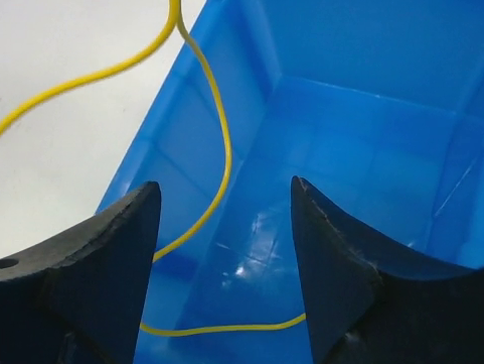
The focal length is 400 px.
How should I move, left or right, to get my gripper in line with the blue bin at (398, 24)? Use a full sentence. In the photo, the blue bin at (398, 24) is found to the right of the gripper.
How much approach distance remains between the fingertips and the blue bin at (398, 24)? Use a full sentence. The blue bin at (398, 24) lies ahead of the gripper tips, along the gripper axis, by 0.101 meters.
